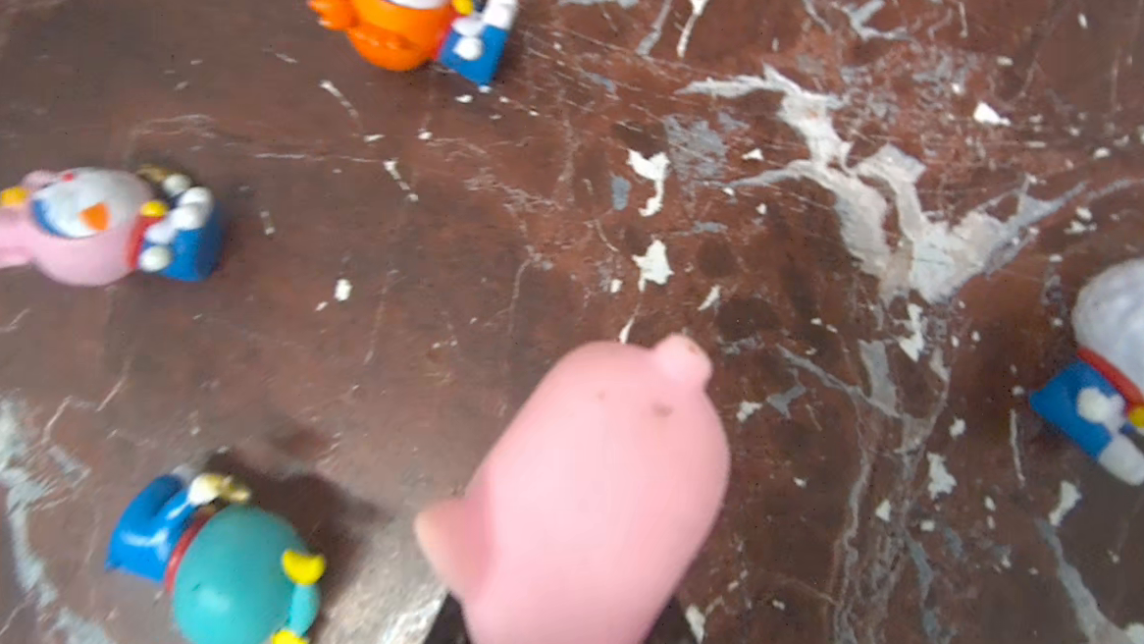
To give the pink figurine at [565, 547] more sideways clearance from the teal figurine at [232, 563], which way should the pink figurine at [565, 547] be slid in the image, right or left?
Right.
Dragging both straight at the camera, does the teal figurine at [232, 563] reach it after the pink figurine at [565, 547]?
Yes.
Suppose someone rolled the pink figurine at [565, 547] directly at the teal figurine at [232, 563]. Would it head toward the left or right of the photo?
Left.
First claim: the pink figurine at [565, 547] is not nearer the camera than the teal figurine at [232, 563]. Second claim: the teal figurine at [232, 563] is not nearer the camera than the pink figurine at [565, 547]. Which is accurate, the second claim or the first claim?
The second claim.
